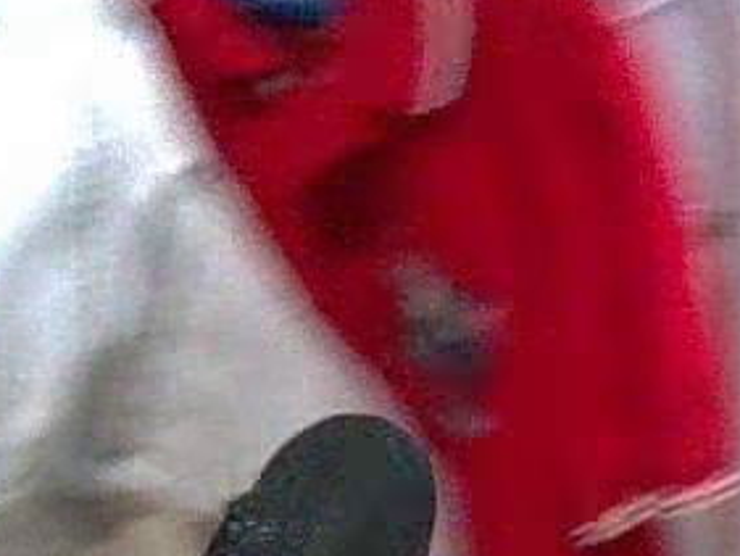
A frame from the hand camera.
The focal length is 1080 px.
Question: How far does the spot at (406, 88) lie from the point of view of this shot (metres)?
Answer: 0.424 m

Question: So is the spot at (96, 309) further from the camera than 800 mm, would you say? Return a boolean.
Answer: false

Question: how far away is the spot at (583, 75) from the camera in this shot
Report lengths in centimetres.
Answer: 39.3 cm

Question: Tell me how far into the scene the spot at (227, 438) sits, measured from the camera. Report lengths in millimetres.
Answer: 418 mm

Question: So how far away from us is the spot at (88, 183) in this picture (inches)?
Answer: 14.1 in

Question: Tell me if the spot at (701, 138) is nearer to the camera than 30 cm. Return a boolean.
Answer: false

